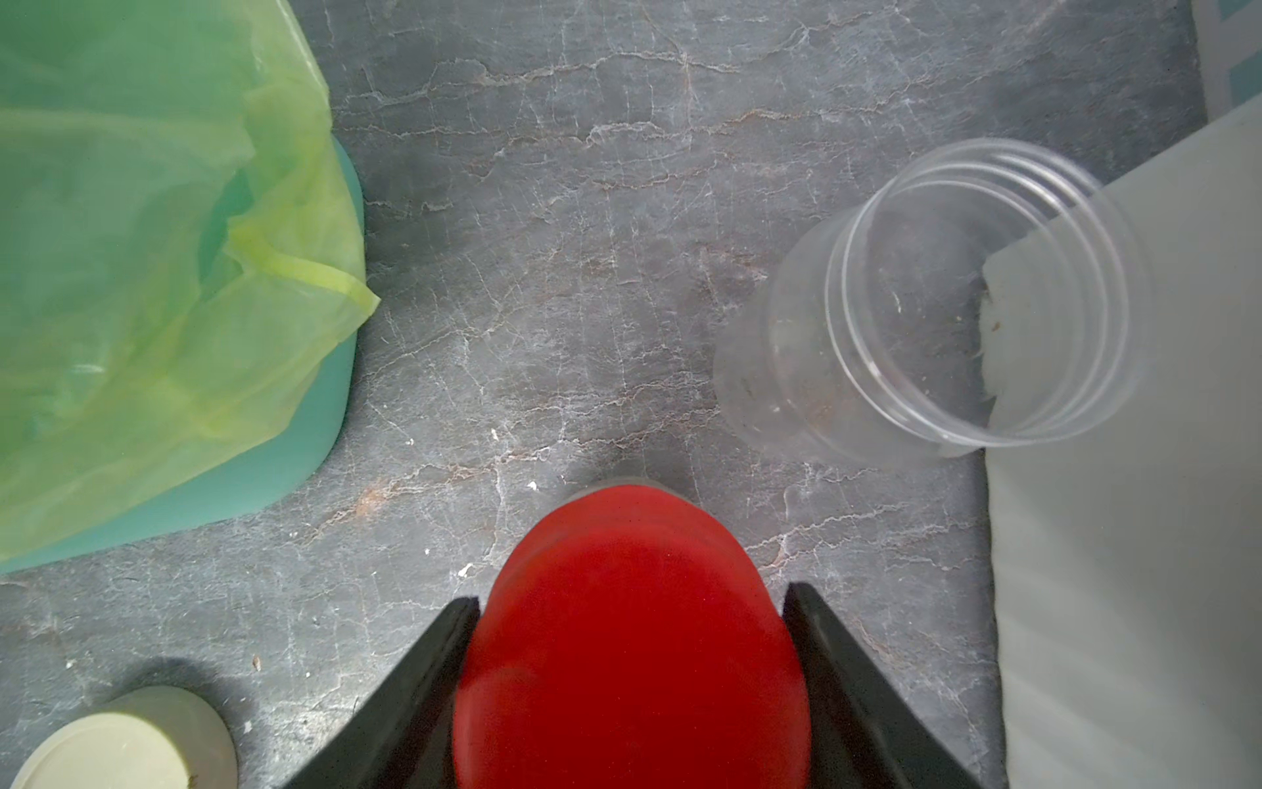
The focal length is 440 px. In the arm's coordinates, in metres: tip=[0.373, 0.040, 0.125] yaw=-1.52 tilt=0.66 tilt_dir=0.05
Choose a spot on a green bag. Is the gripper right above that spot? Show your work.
Green bag: pixel (173, 316)
Spot straight below the gripper: (623, 634)
Offset right in the picture: about -0.105 m
Offset up in the picture: about 0.063 m
Picture right, in the arm's axes = (cos(yaw), sin(yaw)) = (cos(-1.52), sin(-1.52)) = (0.051, -0.999)
Picture up, in the arm's axes = (-sin(yaw), cos(yaw)) = (0.999, 0.051)
Move = offset right * picture right + offset up * picture up = -0.105 * (0.051, -0.999) + 0.063 * (0.999, 0.051) = (0.058, 0.108) m
New position = tip + move = (0.373, 0.040) + (0.058, 0.108) = (0.431, 0.148) m
Distance to move = sqrt(0.058^2 + 0.108^2) = 0.123 m
Lined up (within 0.02 m)? 0.123 >= 0.02, so no
